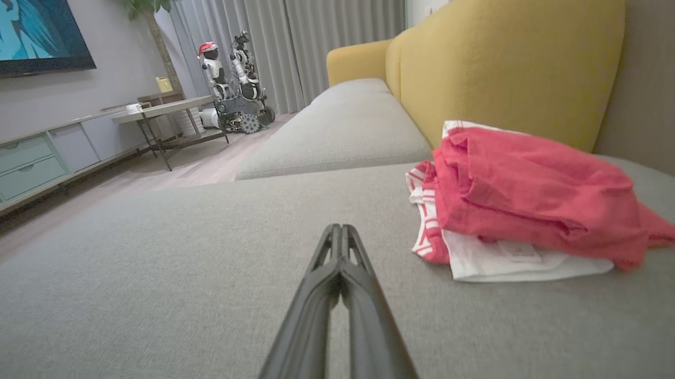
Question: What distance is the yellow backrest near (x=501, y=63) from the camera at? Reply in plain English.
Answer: The distance between the camera and the yellow backrest near (x=501, y=63) comes out to 47.5 cm.

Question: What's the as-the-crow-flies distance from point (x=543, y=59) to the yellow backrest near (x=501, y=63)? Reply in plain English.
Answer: Straight-line distance, point (x=543, y=59) to the yellow backrest near (x=501, y=63): 7.4 cm.

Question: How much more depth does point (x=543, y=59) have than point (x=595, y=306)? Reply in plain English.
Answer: The range offset of point (x=543, y=59) beyond point (x=595, y=306) is 27.7 cm.

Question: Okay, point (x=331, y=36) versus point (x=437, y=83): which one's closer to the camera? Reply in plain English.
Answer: In the comparison between point (x=331, y=36) and point (x=437, y=83), the closer to the camera is point (x=437, y=83).

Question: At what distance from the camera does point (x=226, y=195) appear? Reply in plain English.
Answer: In this image, the depth of point (x=226, y=195) is roughly 45.5 cm.

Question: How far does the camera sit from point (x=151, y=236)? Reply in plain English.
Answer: The camera sees point (x=151, y=236) at a depth of 36.0 cm.

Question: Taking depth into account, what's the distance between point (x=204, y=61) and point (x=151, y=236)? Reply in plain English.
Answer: The estimated distance from point (x=151, y=236) to point (x=204, y=61) is 364.7 cm.

